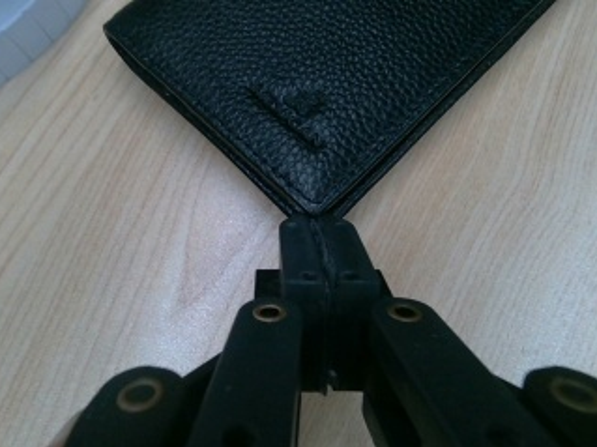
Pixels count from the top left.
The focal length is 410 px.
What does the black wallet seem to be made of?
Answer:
Grained leather or imitation leather
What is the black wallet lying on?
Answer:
A light wood-grain surface
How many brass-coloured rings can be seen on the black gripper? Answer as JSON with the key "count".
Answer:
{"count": 4}
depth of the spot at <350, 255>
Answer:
8.5 cm
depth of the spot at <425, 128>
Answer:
12.4 cm
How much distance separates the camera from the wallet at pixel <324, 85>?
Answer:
12.0 cm
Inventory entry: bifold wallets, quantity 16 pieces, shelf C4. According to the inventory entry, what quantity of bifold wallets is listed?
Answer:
The entry lists 16 pieces.
